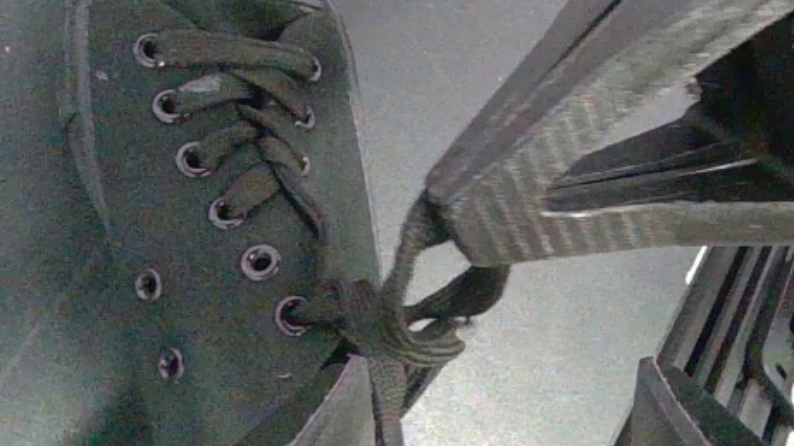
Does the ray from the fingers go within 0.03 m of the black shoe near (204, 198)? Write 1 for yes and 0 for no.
0
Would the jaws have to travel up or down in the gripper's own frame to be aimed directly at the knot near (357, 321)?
down
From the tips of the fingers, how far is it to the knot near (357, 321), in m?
0.074 m
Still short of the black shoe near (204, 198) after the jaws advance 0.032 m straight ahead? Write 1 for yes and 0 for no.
1
